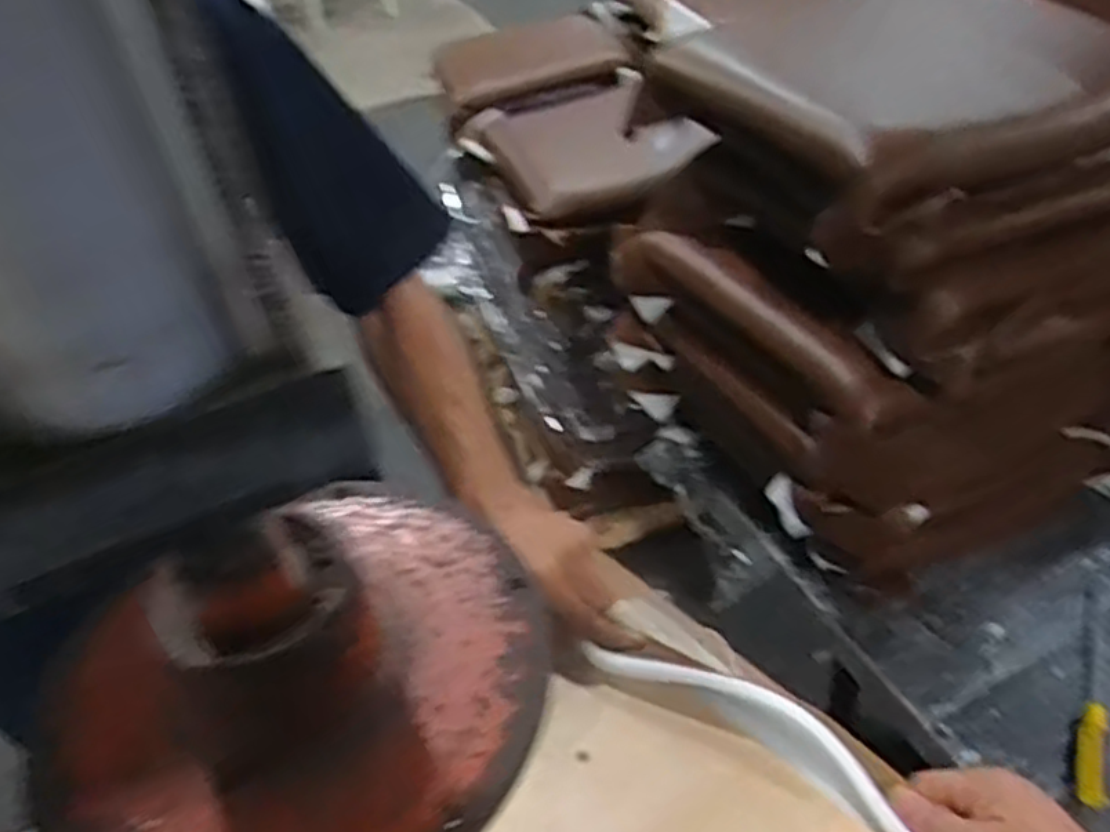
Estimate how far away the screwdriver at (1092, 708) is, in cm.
105.2
